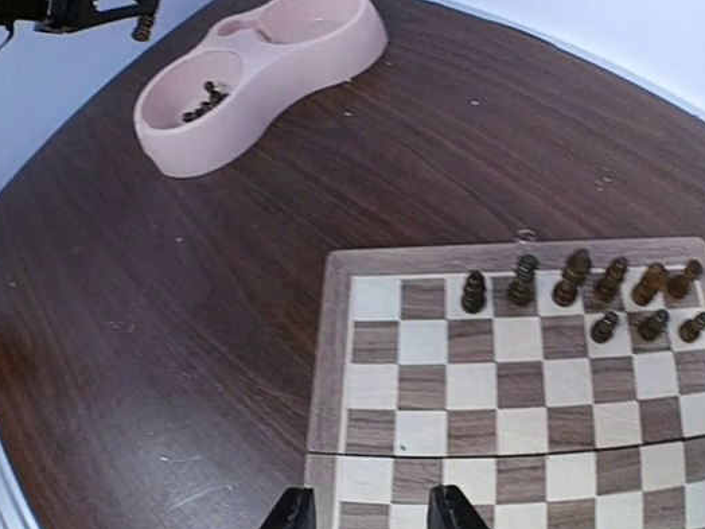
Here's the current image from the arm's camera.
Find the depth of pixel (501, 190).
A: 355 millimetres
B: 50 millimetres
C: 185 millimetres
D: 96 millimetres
A
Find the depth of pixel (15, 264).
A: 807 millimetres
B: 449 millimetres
B
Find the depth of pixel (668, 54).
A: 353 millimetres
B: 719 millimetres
A
